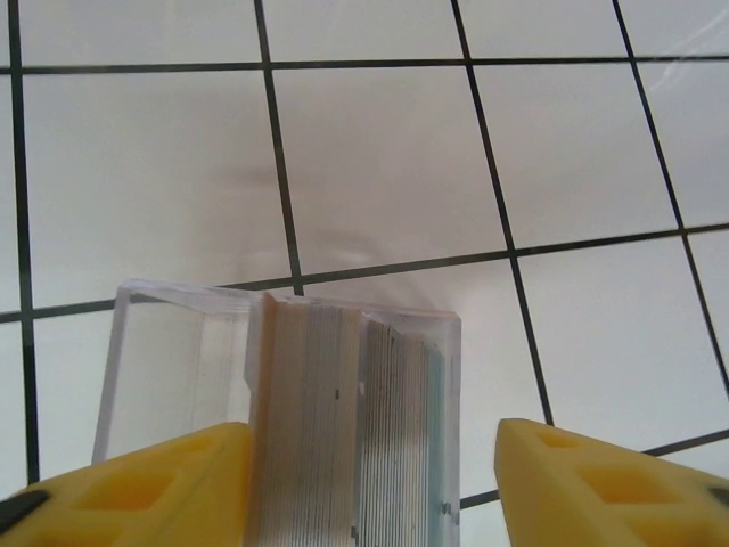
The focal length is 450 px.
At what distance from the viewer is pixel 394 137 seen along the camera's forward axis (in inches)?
8.22

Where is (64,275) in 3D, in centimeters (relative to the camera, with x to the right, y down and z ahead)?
(-11.4, -0.1, 16.9)

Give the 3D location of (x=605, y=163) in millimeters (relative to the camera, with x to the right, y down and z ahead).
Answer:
(124, -59, 230)

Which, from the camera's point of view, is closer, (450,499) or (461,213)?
(450,499)

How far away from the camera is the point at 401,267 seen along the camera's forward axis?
0.646 ft

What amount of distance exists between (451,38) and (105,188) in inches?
6.98

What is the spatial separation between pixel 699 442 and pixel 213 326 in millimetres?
227

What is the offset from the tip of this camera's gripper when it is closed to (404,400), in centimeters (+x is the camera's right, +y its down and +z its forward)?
(1.4, 1.3, 8.3)

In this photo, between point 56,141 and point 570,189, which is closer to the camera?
point 56,141

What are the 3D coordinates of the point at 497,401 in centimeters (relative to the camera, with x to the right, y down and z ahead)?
(5.7, 5.3, 19.4)

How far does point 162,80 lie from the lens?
0.629 ft

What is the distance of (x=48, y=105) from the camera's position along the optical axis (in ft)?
0.590

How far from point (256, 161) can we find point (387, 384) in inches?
4.27

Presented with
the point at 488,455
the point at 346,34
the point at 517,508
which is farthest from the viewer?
the point at 346,34

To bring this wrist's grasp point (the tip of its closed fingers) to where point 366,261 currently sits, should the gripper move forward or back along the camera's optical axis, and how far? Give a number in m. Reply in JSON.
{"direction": "forward", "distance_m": 0.101}

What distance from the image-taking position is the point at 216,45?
7.87 inches

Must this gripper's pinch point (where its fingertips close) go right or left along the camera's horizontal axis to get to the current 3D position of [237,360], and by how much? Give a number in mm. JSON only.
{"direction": "left", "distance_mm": 52}

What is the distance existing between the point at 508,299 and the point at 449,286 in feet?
0.095

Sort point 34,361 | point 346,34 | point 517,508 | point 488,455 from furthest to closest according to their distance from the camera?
point 346,34 > point 488,455 > point 34,361 > point 517,508

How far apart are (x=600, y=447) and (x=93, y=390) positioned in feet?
0.543

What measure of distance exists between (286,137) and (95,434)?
139mm

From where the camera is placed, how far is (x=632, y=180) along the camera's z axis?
231mm

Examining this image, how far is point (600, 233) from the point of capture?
8.71 inches

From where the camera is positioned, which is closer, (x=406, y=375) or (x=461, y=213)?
(x=406, y=375)

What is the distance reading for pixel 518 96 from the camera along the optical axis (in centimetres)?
22.8

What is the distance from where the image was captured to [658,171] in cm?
23.6

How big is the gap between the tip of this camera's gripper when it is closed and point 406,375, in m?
0.087
